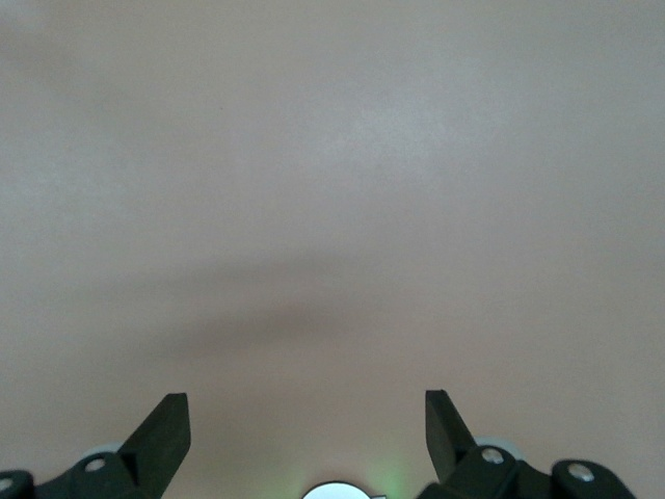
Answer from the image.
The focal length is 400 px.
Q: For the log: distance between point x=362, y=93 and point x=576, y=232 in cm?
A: The real-world distance between point x=362, y=93 and point x=576, y=232 is approximately 40.8 centimetres.
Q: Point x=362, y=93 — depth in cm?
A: Looking through the camera, point x=362, y=93 is about 61.1 centimetres away.
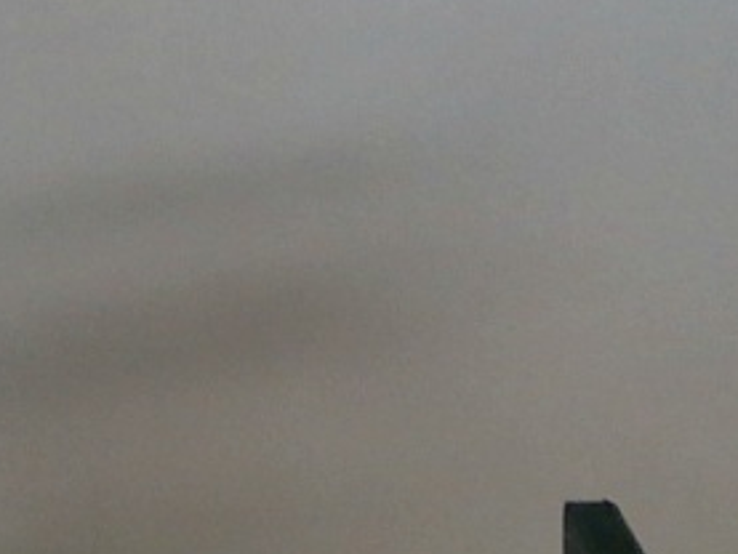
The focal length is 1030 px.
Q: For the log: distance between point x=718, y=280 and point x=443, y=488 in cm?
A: The real-world distance between point x=718, y=280 and point x=443, y=488 is approximately 22.6 centimetres.
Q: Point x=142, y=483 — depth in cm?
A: Looking through the camera, point x=142, y=483 is about 72.1 centimetres away.
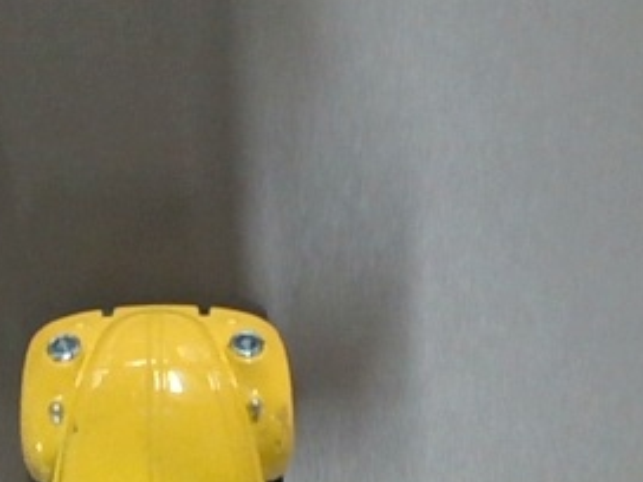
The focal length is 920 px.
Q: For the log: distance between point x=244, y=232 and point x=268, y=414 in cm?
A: The real-world distance between point x=244, y=232 and point x=268, y=414 is approximately 3.3 centimetres.
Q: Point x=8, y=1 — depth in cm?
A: Looking through the camera, point x=8, y=1 is about 15.0 centimetres away.
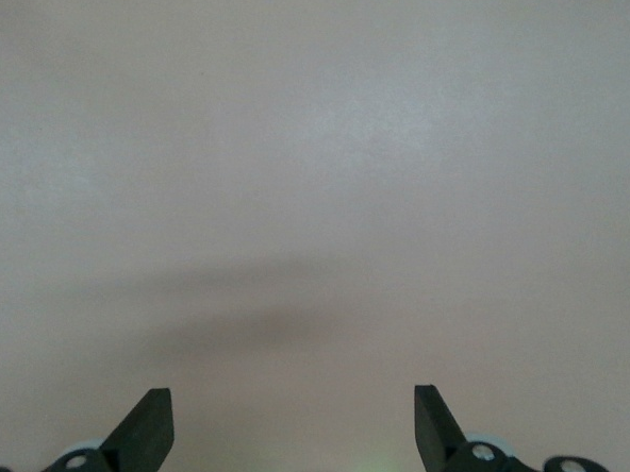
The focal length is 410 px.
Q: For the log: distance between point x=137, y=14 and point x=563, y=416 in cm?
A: The real-world distance between point x=137, y=14 and point x=563, y=416 is approximately 87.6 centimetres.
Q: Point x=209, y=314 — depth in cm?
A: Looking through the camera, point x=209, y=314 is about 62.6 centimetres away.
